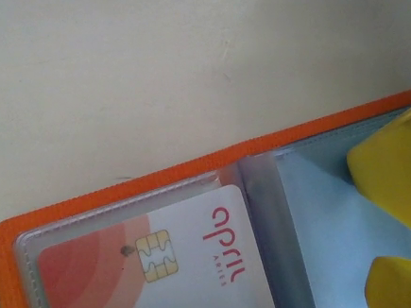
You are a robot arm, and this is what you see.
Given the orange-red card holder at [314, 225] and the pale credit card at [181, 292], the closer one to the gripper is the pale credit card.
